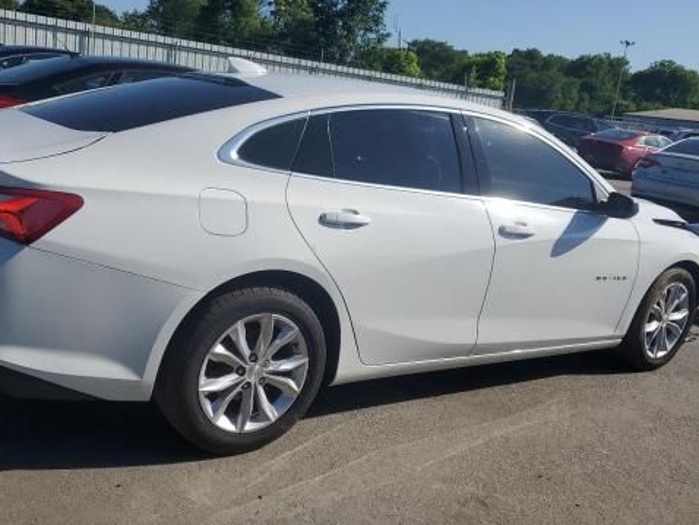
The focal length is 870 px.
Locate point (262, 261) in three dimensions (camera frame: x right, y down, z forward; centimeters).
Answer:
(-35, -1, 351)

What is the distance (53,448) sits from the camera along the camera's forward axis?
143 inches

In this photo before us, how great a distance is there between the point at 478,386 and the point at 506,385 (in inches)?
7.6

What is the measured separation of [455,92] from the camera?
3083cm

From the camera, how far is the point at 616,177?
2355 centimetres

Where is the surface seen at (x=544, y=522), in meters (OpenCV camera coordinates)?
(0.79, 1.05, 3.52)

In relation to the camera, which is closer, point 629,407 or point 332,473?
point 332,473

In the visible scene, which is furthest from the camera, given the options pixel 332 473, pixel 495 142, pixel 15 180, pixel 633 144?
pixel 633 144

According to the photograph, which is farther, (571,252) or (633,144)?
(633,144)

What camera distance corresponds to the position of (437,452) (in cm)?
407

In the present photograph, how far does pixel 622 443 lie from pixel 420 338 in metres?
1.20

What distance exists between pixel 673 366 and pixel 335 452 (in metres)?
3.01

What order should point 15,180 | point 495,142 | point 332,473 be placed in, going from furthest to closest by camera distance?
point 495,142
point 332,473
point 15,180

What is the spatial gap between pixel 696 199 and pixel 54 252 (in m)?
12.5

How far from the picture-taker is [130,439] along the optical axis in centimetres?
378

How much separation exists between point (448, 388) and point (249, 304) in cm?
181

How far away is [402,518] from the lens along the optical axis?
11.2 ft

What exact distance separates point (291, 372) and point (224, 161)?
3.13 ft

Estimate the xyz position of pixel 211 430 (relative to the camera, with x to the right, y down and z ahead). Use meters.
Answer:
(-0.57, 0.70, 3.59)

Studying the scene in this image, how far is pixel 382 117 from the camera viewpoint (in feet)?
13.9

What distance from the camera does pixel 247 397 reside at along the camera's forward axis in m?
3.68

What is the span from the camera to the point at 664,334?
5.72 meters

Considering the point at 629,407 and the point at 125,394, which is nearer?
the point at 125,394
